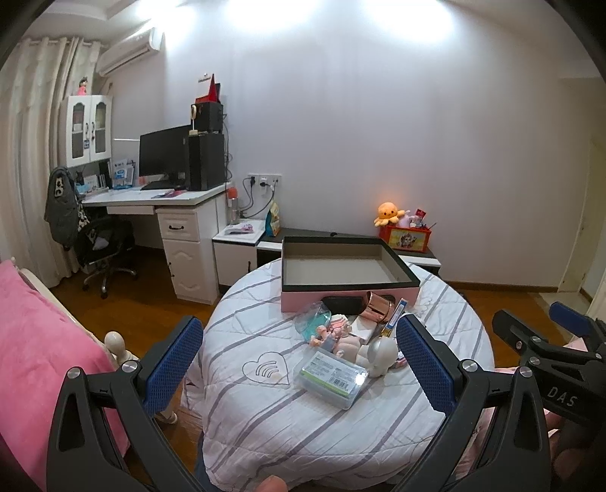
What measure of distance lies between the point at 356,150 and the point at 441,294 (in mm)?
1233

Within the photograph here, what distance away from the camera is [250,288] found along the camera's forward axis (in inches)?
19.28

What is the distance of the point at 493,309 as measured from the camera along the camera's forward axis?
4.556 ft

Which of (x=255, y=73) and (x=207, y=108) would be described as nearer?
(x=207, y=108)

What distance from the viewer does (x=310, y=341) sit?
35.1 centimetres

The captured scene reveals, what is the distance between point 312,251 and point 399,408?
1.495 feet

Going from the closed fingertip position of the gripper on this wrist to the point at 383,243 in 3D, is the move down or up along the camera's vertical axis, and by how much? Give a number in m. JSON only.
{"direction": "up", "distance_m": 0.050}

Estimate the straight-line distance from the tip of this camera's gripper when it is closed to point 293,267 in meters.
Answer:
0.442

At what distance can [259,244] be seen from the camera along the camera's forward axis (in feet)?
4.723

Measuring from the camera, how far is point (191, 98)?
4.640 feet

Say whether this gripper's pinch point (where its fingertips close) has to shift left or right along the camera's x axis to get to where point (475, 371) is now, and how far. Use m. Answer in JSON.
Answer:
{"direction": "right", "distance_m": 0.064}

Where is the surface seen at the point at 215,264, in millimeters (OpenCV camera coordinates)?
(-548, 105, 1498)

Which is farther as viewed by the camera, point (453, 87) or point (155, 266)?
point (155, 266)

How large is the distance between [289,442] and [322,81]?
173.8 centimetres

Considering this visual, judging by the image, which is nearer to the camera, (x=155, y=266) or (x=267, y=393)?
(x=267, y=393)

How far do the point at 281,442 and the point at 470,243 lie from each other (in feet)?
6.483

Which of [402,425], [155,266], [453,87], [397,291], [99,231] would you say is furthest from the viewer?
[155,266]

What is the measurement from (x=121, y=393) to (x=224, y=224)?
1600 millimetres

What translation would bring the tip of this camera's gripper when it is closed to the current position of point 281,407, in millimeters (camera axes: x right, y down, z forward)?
(-19, 166, 116)

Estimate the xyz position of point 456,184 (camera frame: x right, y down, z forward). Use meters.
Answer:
(1.181, -0.479, 1.389)

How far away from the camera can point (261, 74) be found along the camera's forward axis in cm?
130.1

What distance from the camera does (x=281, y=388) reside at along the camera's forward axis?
0.273 meters

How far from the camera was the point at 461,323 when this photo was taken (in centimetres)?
37.9

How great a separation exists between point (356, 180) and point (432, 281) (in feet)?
3.728

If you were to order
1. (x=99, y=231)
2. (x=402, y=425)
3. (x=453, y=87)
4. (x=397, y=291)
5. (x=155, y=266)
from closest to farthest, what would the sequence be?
1. (x=402, y=425)
2. (x=397, y=291)
3. (x=453, y=87)
4. (x=99, y=231)
5. (x=155, y=266)

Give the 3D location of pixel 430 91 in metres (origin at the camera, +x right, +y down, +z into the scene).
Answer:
(0.940, -1.107, 1.161)

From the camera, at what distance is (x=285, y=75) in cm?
128.7
